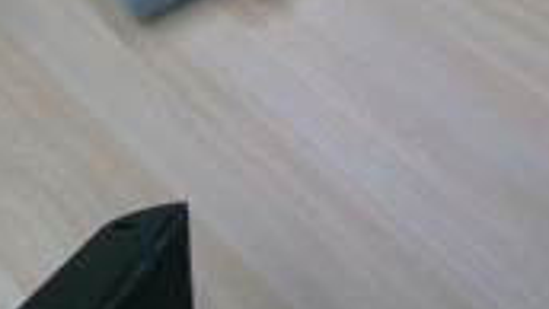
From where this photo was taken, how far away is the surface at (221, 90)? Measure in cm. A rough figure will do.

18 cm

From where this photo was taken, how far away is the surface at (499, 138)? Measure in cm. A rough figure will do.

16 cm

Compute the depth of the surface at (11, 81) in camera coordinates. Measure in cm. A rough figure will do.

19 cm

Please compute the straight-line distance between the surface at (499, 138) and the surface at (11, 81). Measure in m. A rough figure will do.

0.13 m

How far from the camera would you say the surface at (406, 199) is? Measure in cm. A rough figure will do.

16 cm

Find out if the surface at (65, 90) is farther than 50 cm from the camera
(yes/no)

no

